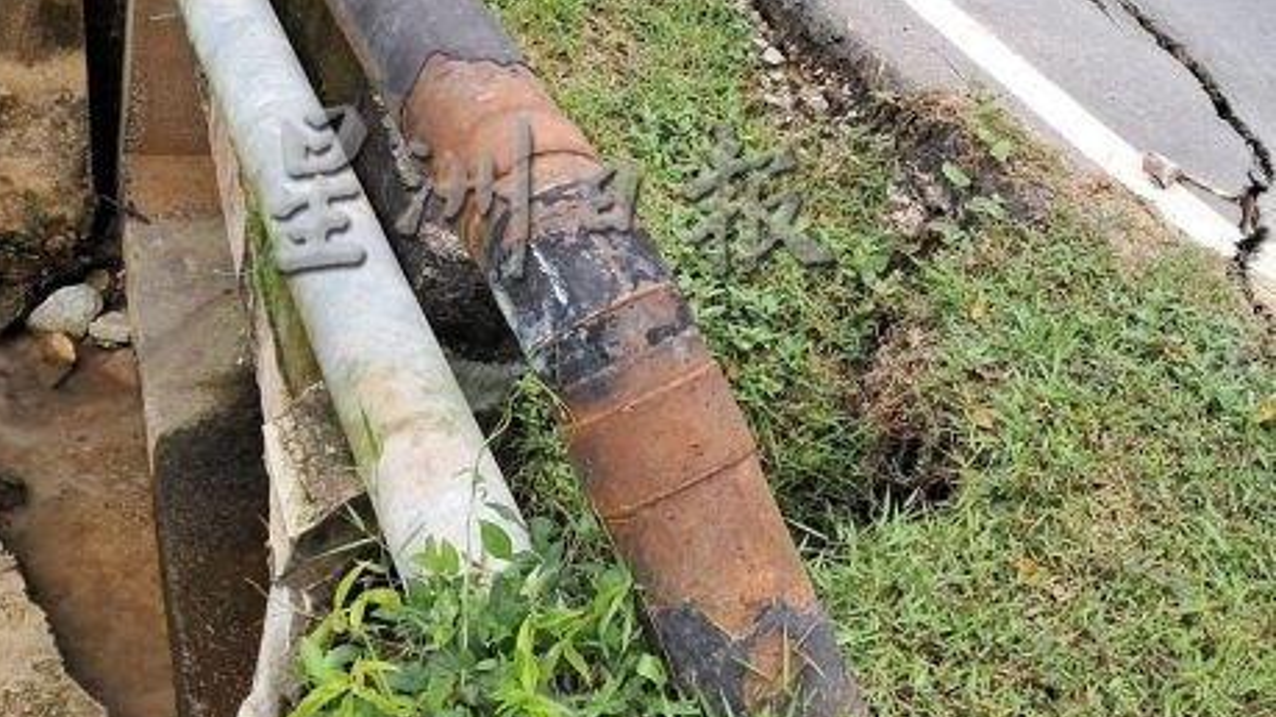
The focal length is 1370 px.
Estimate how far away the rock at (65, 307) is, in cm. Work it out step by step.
Edge pixels: (31, 311), (102, 311)
Real span ≈ 27.5 cm
Span in the image = 102 - 31 = 71 px
Distance = focal length * real span / span in the image = 1370 * 27.5 / 71 = 530.6 cm
